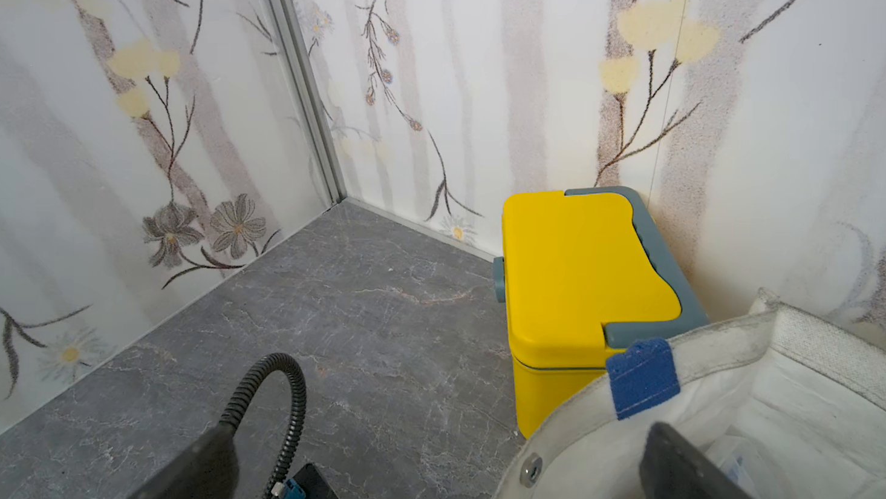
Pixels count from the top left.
The axial distance from the jaws to the yellow box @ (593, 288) is 246 mm.
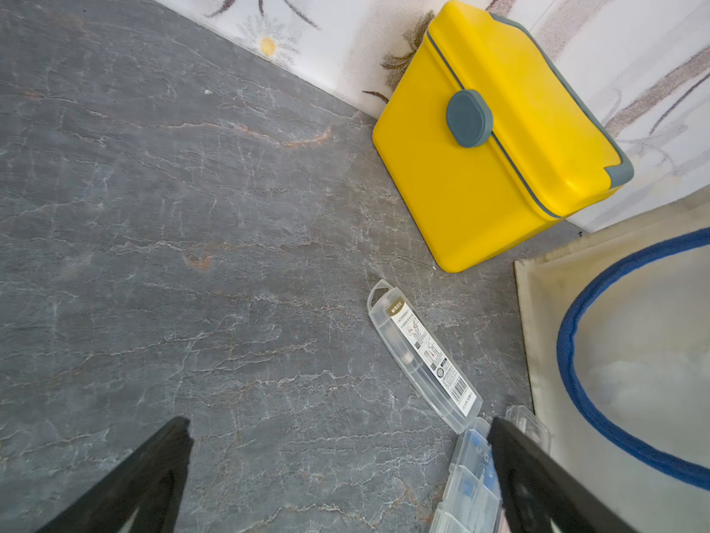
The axial distance from the jaws to the yellow box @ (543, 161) is 171 mm.
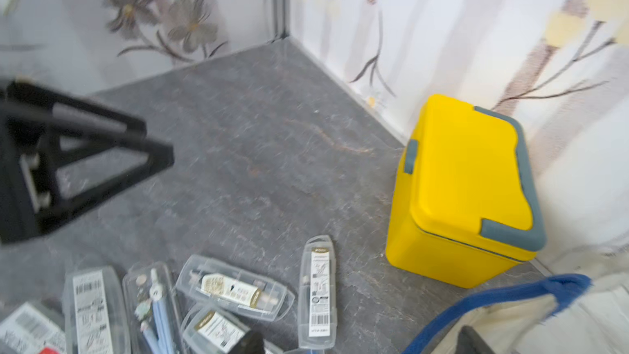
The axial distance from the jaws to the yellow box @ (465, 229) is 194 mm.
